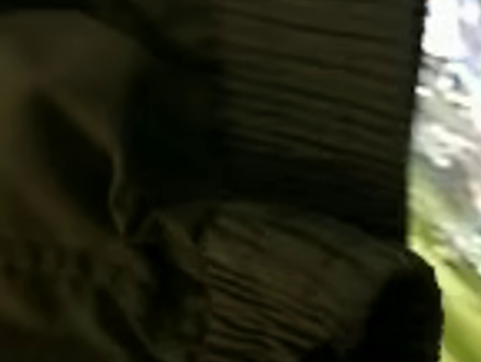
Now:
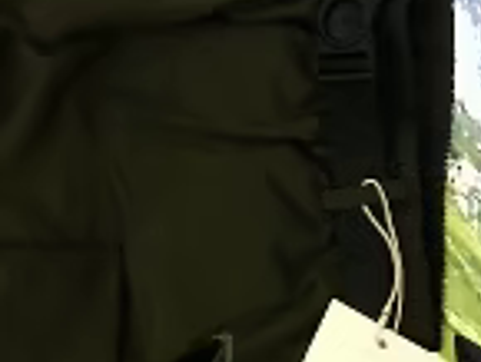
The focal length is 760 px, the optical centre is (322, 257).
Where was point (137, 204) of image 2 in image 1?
out of view
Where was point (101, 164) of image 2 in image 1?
out of view
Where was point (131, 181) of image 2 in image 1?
out of view
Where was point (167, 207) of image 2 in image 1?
out of view
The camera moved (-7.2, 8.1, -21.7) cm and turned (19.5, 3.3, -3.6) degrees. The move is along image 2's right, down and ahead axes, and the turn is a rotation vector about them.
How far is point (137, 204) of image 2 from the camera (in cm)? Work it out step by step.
In image 1: out of view, so can't triangulate
Depth by eye ≈ 45.1 cm
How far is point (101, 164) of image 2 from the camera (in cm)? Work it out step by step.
In image 1: out of view, so can't triangulate
Depth by eye ≈ 44.8 cm
